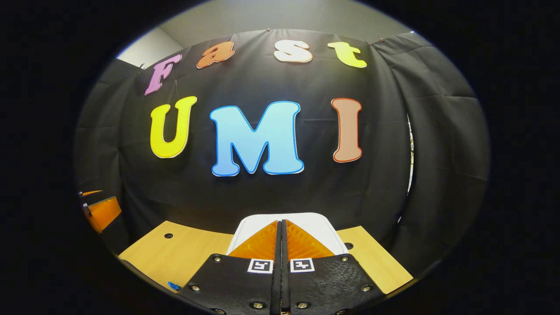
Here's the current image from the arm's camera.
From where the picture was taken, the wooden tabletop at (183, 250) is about 38.3 centimeters away.
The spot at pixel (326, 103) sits 49.5 centimeters from the camera.
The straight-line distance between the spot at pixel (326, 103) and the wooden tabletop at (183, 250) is 95.0 centimeters.
